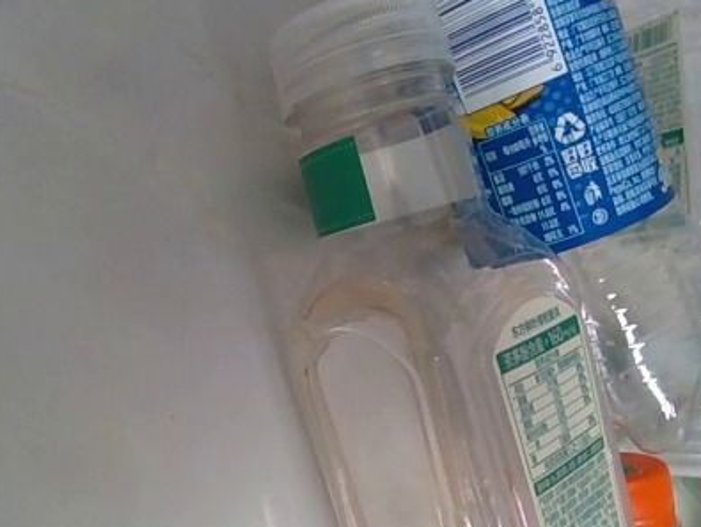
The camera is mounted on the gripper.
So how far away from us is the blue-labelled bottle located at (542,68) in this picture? ~16.8 centimeters
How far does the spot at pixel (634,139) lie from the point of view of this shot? ~17.5 centimeters
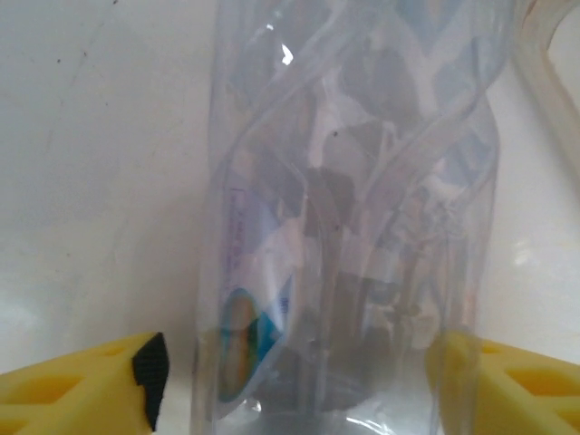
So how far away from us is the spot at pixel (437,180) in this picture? ~9.9 centimeters
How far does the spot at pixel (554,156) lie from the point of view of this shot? ~10.1 centimeters
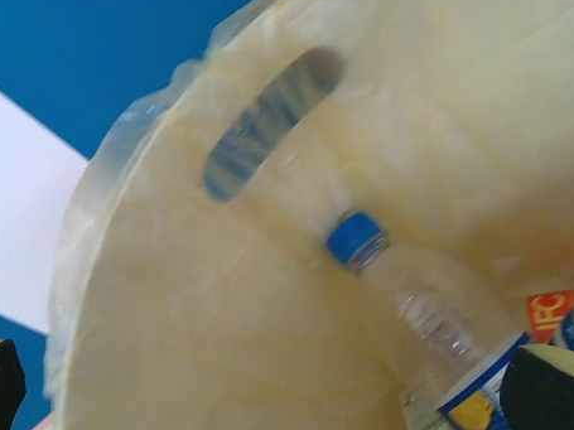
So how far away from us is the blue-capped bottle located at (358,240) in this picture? ~23.8 centimeters
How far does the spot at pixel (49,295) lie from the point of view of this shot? ~33.2 centimeters
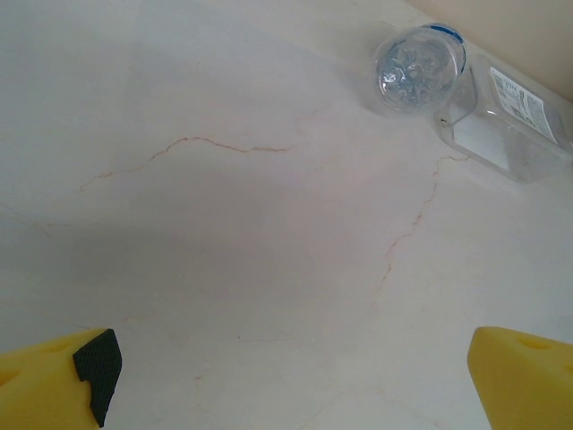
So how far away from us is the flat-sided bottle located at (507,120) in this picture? ~30.8 centimeters
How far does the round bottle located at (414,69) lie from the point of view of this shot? ~27.5 centimeters
